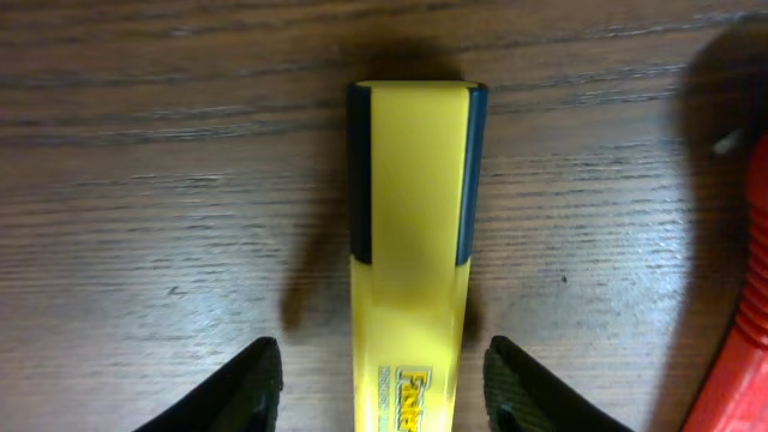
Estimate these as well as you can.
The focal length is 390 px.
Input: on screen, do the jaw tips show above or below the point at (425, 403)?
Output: Above
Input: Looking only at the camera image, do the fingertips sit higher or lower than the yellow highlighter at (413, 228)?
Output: Lower
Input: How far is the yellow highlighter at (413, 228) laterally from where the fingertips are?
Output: Right 0.6 centimetres
